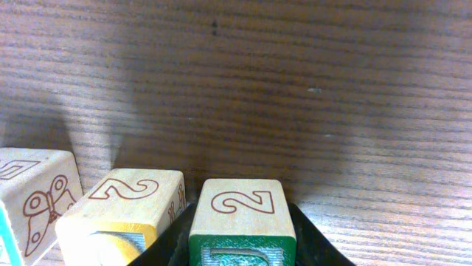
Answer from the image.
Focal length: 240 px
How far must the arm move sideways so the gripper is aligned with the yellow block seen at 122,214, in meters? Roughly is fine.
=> Something like 0.03 m left.
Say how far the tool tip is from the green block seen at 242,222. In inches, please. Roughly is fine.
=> Estimated at 1 in.
